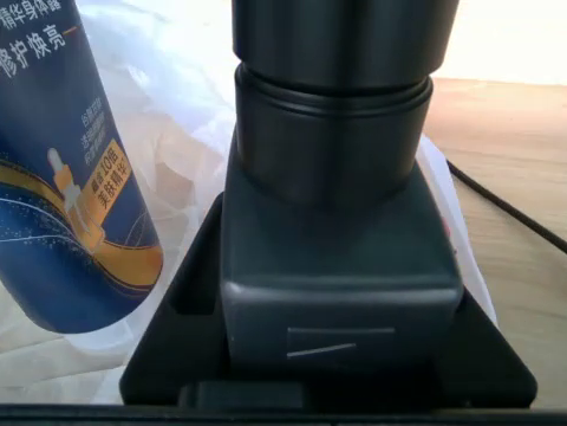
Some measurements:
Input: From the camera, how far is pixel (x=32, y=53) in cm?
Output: 10.5 cm
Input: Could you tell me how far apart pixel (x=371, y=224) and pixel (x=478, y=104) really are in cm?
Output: 36.5 cm
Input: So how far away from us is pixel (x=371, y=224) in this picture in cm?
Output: 6.9 cm
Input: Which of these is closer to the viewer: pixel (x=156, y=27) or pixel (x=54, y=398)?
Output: pixel (x=54, y=398)
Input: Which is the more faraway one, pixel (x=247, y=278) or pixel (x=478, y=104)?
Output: pixel (x=478, y=104)
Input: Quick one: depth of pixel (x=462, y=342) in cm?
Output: 7.6 cm
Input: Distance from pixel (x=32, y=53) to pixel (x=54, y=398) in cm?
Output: 12.8 cm
